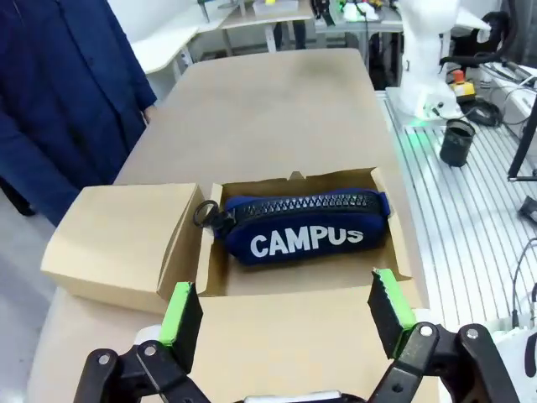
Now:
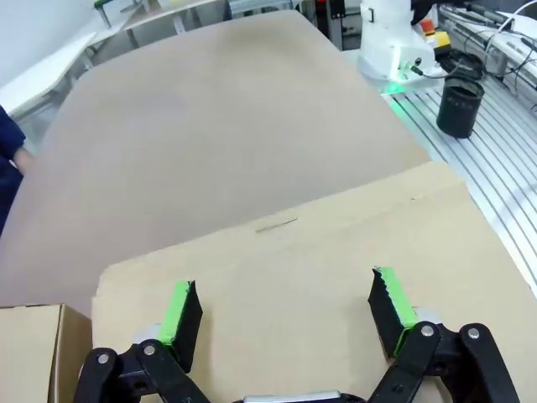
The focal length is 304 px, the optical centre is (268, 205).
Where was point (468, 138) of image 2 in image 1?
[460, 167]
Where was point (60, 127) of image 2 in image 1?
[175, 103]
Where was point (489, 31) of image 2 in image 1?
[510, 87]
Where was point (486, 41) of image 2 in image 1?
[506, 95]
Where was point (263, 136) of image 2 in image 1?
[307, 137]
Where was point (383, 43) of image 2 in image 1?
[413, 87]
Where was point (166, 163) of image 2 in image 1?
[249, 141]
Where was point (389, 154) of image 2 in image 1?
[374, 159]
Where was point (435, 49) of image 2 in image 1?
[459, 97]
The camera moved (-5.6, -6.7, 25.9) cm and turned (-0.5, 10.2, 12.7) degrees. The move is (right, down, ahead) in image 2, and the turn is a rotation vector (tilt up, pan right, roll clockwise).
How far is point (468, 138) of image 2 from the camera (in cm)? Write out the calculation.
In image 1: (460, 167)
Lens distortion: too large to triangulate
Depth ≈ 50.4 cm
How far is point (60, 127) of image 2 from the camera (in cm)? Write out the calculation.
In image 1: (175, 103)
Lens distortion: too large to triangulate
Depth ≈ 48.5 cm
